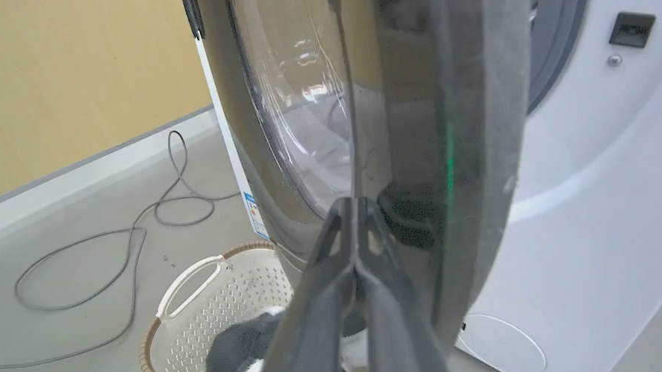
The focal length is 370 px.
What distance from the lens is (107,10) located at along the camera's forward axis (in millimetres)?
929

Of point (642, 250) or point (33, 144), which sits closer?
point (642, 250)

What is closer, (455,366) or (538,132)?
(538,132)

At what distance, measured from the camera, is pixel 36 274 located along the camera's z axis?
79.7 cm

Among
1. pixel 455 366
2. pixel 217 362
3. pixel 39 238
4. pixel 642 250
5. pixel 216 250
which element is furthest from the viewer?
pixel 39 238

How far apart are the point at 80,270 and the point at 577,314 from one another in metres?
0.91

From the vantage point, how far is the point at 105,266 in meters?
0.80

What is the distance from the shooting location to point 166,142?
119.0 cm

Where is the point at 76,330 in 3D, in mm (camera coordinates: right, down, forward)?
(-464, 264, 672)

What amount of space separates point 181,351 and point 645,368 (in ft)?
2.21

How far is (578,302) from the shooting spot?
1.188ft

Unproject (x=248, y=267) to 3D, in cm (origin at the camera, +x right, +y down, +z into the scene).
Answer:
(-13.1, 12.9, 58.8)

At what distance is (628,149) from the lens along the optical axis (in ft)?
0.87

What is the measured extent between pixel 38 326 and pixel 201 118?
0.76 m

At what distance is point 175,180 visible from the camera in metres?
1.05

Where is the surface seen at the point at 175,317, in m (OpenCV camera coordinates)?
(-0.211, 0.179, 0.500)

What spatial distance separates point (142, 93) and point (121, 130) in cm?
12.2

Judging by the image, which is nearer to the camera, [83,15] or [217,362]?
[217,362]

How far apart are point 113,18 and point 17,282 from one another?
0.67m

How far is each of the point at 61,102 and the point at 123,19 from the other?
0.866ft

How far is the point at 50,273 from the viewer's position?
2.614ft

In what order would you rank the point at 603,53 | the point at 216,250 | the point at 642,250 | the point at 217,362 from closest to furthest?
the point at 603,53
the point at 642,250
the point at 217,362
the point at 216,250

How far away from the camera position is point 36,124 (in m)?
0.91
